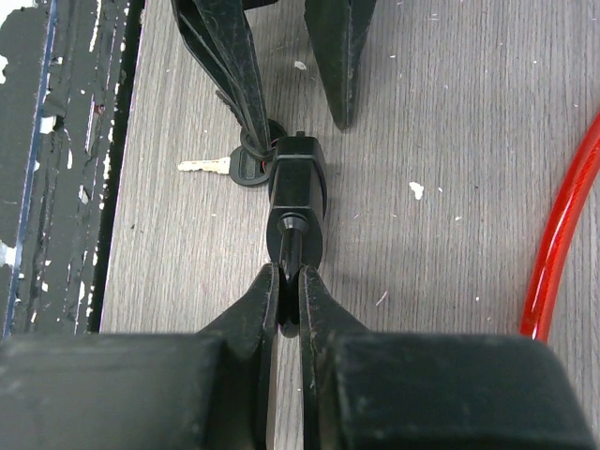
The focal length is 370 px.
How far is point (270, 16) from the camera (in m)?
0.238
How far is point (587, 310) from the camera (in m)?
0.188
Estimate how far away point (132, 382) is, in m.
0.032
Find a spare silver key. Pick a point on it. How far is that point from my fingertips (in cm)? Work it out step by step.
Where the fingertips would meet: at (289, 273), depth ≈ 14.9 cm
Spare silver key: at (204, 166), depth ≈ 23.5 cm
Forward = object depth − fingertip depth = 23.5 − 14.9 = 8.6 cm
Right of the fingertips ≈ -5.5 cm
Down from the fingertips ≈ -5.8 cm
Total distance = √(forward² + right² + down²) = √(8.6² + (-5.5)² + (-5.8)²) = 11.7 cm
